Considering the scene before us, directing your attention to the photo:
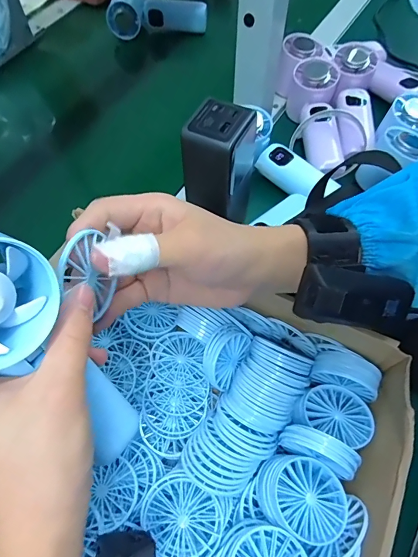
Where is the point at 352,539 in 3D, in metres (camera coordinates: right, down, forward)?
(0.089, 0.162, 0.229)

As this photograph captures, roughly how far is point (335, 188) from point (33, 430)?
38.5 centimetres

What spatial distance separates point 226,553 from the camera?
0.226 metres

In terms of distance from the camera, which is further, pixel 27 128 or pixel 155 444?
pixel 27 128

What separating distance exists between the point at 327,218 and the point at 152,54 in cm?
55.3

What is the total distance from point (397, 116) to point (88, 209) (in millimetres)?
380

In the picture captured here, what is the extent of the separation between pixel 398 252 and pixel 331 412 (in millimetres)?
126

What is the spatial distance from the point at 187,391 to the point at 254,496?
0.091m

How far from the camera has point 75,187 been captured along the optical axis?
0.825m

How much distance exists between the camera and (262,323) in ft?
1.040

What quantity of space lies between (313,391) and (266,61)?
0.372 metres

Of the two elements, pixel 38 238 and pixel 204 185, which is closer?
pixel 204 185

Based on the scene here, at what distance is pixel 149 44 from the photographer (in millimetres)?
655

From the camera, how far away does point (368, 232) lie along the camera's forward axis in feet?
0.842

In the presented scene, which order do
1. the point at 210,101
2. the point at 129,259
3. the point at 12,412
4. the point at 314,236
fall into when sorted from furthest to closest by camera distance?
the point at 210,101 > the point at 314,236 > the point at 129,259 > the point at 12,412

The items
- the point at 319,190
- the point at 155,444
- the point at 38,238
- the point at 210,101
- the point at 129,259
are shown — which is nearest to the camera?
the point at 129,259

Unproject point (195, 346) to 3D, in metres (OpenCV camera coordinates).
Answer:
(-0.012, 0.060, 0.328)

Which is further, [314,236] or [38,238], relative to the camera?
[38,238]

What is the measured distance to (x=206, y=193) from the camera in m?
0.378

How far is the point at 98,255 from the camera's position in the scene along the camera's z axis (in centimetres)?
19.9

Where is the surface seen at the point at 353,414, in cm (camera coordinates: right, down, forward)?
(10.9, 10.4, 28.9)

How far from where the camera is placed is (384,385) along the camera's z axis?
0.296 m

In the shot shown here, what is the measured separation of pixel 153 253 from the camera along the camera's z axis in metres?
0.205
